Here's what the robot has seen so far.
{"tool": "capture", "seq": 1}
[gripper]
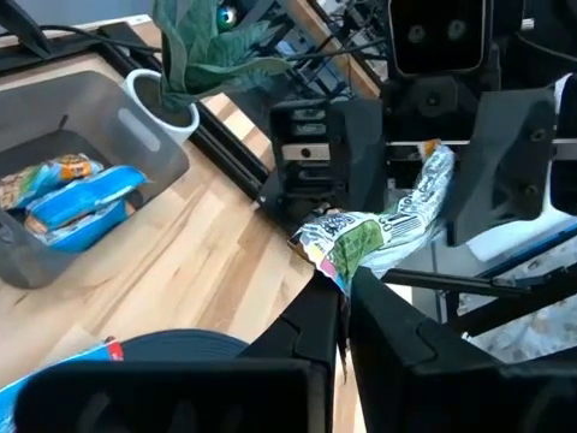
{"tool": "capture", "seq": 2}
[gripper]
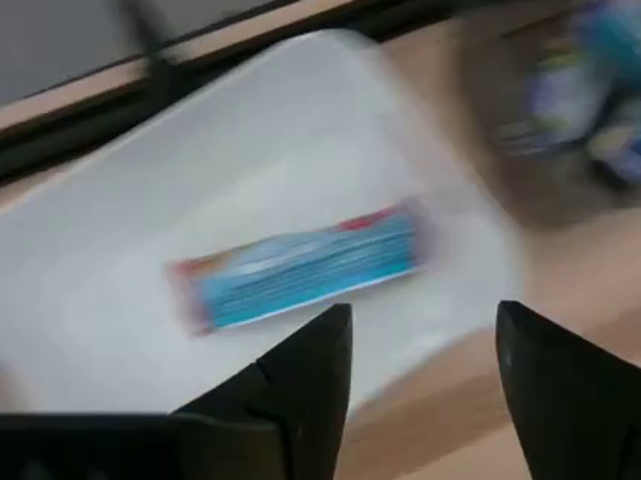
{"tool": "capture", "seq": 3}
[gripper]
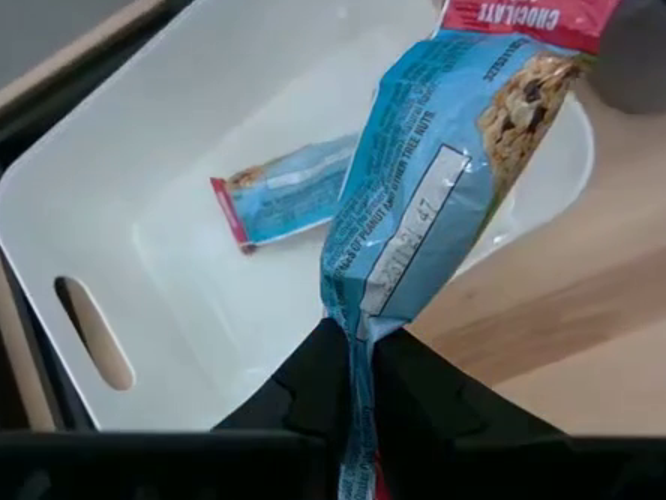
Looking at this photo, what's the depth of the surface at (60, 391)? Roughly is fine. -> around 25 centimeters
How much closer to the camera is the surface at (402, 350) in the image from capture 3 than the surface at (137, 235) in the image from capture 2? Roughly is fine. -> 17 centimeters
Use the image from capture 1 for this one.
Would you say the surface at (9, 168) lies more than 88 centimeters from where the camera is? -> no
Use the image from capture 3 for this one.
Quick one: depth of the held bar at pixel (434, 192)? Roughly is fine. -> around 8 centimeters
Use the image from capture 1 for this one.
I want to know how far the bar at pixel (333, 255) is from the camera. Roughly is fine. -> around 10 centimeters
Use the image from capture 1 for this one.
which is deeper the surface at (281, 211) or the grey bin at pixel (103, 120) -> the surface at (281, 211)
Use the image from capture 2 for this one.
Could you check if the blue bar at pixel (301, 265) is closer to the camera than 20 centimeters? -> no
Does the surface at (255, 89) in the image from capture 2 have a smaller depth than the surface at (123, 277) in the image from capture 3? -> yes
